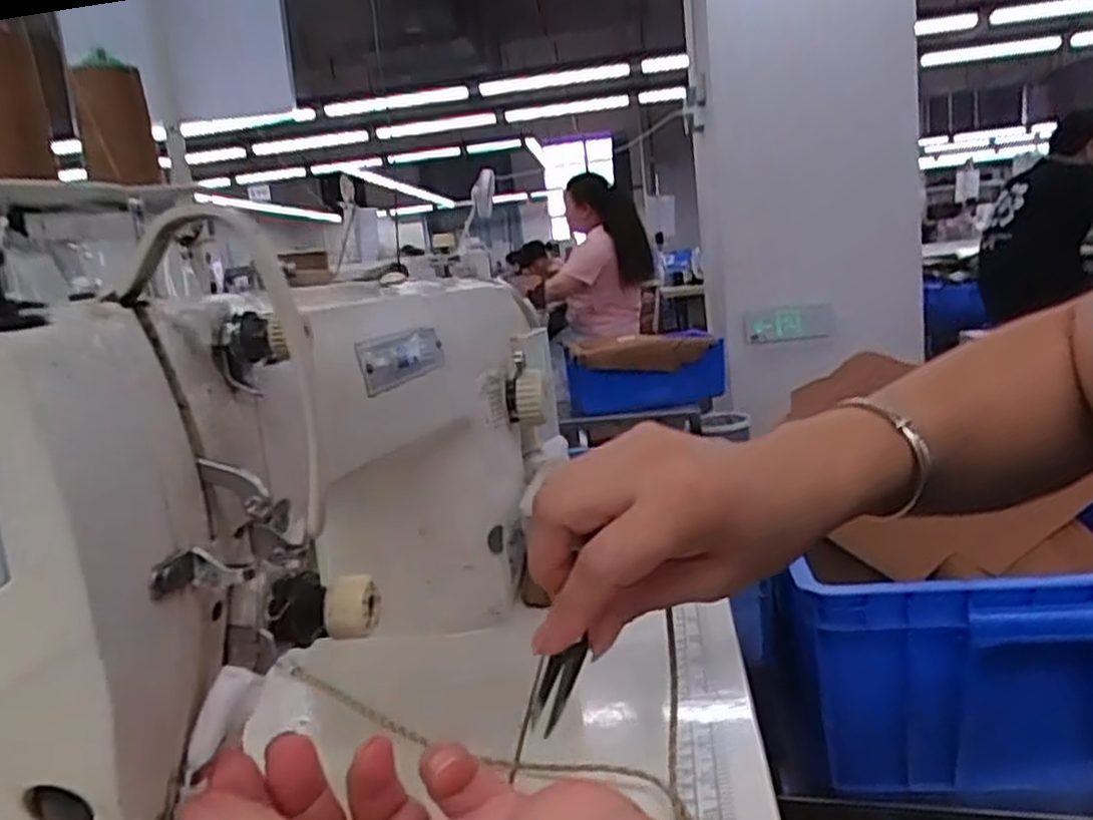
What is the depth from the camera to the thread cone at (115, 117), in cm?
65.7
